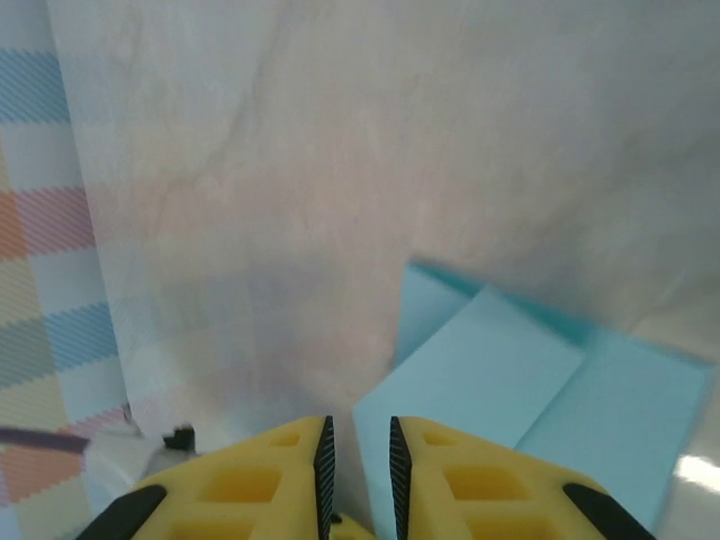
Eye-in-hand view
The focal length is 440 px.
dist pixel <170, 294> to pixel <46, 251>, in inches?
13.0
Find which of pixel <546, 316> and pixel <81, 104> lies farther from the camera.
pixel <81, 104>
What's the z-distance of pixel <241, 486> from the camera, in inches?
2.8
Do you think pixel <46, 251> or pixel <170, 294> is closer to the camera?
pixel <170, 294>
